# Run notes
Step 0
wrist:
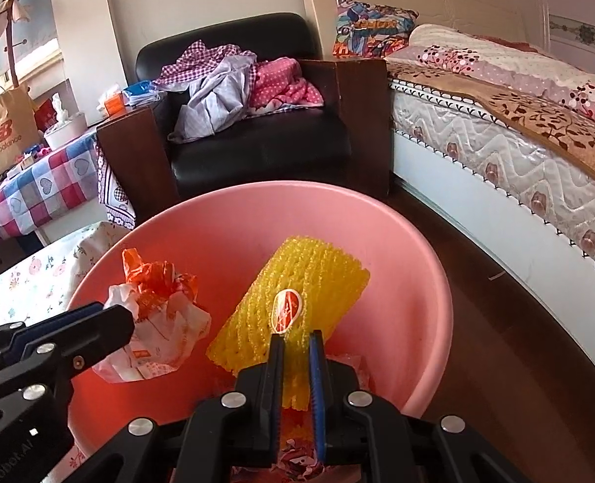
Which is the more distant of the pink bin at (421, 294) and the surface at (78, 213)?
The surface at (78, 213)
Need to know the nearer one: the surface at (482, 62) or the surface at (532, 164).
The surface at (532, 164)
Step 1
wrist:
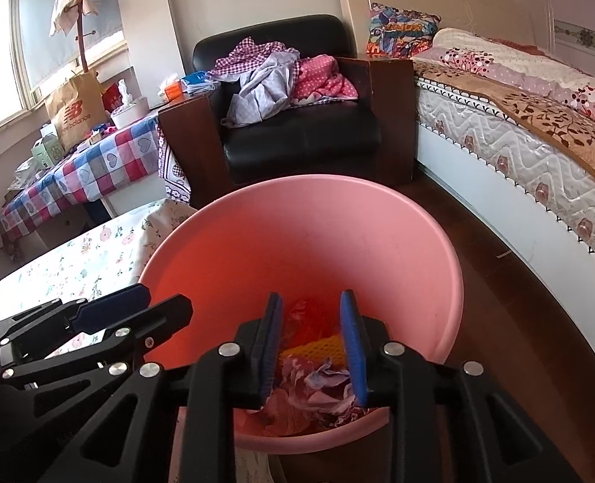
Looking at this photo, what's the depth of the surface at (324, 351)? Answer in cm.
Approximately 27.6 cm
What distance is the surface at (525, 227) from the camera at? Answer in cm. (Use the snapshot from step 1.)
Approximately 54.0 cm
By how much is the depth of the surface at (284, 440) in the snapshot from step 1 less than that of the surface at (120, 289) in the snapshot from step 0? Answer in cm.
3.7 cm
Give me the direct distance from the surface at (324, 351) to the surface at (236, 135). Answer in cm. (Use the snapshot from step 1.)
Approximately 79.6 cm
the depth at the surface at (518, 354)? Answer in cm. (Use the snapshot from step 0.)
Approximately 56.8 cm
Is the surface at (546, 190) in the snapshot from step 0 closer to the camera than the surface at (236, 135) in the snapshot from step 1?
Yes
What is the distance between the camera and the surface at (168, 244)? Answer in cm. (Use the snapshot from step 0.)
Approximately 22.6 cm
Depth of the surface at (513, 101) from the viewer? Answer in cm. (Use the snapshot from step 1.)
Approximately 46.5 cm
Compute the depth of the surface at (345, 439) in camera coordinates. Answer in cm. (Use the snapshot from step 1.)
Approximately 8.7 cm
